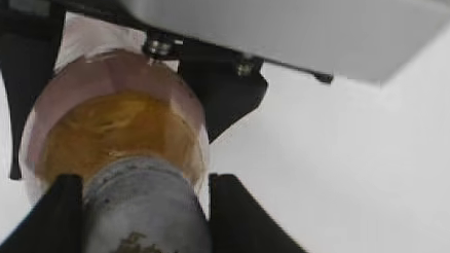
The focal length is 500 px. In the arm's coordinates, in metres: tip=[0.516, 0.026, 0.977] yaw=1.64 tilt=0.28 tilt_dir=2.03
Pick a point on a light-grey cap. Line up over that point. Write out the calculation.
Light-grey cap: pixel (145, 247)
Where the gripper would land: (147, 215)
Error right in the picture ≈ -0.005 m
Error up in the picture ≈ 0.001 m
Picture right, in the arm's axes = (cos(yaw), sin(yaw)) = (cos(1.64), sin(1.64)) = (-0.069, 0.998)
Picture up, in the arm's axes = (-sin(yaw), cos(yaw)) = (-0.998, -0.069)
Move = error right · picture right + error up · picture up = -0.005 · (-0.069, 0.998) + 0.001 · (-0.998, -0.069) = (-0.001, -0.005) m
New position = tip + move = (0.516, 0.026) + (-0.001, -0.005) = (0.515, 0.021) m
Distance to move = √((-0.001)² + (-0.005)²) = 0.005 m
Lined up to begin with (within 0.02 m)? 0.005 < 0.02, so yes
